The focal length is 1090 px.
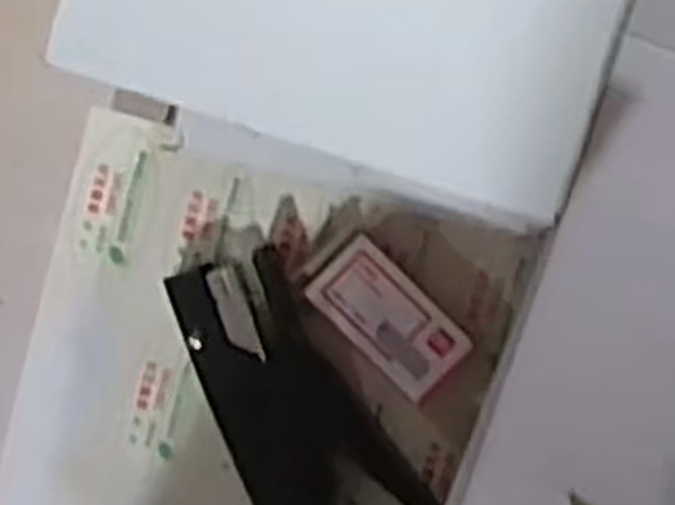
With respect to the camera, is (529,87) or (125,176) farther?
(125,176)

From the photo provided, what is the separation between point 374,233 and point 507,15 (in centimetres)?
18.4

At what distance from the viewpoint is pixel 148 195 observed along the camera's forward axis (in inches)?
19.59

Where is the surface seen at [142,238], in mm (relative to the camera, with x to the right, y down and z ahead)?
(-87, -7, 499)

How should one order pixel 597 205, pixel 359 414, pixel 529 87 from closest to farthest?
pixel 529 87 < pixel 597 205 < pixel 359 414

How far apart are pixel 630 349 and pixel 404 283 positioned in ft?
0.329

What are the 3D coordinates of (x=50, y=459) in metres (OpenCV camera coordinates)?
(-0.129, 0.093, 0.515)

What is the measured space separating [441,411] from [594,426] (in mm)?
72

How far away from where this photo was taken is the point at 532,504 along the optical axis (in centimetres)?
45.4

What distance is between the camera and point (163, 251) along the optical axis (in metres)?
0.498

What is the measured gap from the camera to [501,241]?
0.477m

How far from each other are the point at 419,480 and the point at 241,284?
0.382 feet

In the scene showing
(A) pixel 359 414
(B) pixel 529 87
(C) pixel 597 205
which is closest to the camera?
(B) pixel 529 87

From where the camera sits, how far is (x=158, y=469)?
50.8 centimetres

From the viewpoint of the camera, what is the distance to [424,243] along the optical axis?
481 mm

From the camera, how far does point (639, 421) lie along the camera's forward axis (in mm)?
448

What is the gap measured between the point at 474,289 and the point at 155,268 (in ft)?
0.471

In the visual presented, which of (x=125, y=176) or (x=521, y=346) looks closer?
(x=521, y=346)

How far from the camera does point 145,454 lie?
0.509m

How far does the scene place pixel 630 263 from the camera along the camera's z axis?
0.443 m

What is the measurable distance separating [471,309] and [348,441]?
0.080m

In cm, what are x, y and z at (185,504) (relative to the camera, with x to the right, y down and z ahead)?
(-6.7, 11.3, 50.5)

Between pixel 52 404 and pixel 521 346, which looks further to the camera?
pixel 52 404
